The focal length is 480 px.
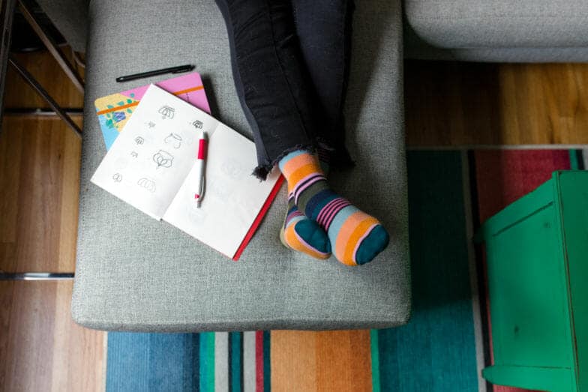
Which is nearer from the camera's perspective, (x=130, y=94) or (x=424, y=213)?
(x=130, y=94)

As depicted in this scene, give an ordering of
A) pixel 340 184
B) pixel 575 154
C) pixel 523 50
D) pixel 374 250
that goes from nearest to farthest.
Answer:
pixel 374 250
pixel 340 184
pixel 523 50
pixel 575 154

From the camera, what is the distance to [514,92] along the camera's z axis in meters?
1.38

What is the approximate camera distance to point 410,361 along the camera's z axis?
1210 mm

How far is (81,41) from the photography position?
3.64 feet

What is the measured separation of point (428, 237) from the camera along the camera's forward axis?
1.28m

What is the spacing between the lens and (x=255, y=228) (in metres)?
0.87

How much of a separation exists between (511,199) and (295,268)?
75 cm

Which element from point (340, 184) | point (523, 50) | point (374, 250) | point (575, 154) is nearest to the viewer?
point (374, 250)

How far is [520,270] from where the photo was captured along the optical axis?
100cm

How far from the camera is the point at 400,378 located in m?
1.20

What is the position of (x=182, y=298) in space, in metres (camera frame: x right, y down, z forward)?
(-0.20, 0.18, 0.84)

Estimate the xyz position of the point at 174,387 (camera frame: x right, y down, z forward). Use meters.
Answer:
(-0.29, 0.47, 1.18)

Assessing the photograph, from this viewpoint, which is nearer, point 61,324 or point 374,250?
point 374,250

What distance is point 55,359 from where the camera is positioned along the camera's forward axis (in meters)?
1.21

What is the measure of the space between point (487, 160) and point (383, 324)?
67 cm

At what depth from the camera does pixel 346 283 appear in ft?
2.81

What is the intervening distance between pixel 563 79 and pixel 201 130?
110 cm

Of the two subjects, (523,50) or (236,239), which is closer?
(236,239)

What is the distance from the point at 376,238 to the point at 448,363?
2.11 ft

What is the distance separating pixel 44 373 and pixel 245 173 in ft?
2.59

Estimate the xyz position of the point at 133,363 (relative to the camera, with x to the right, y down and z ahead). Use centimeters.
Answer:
(-40, 42, 119)

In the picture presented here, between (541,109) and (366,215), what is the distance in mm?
882
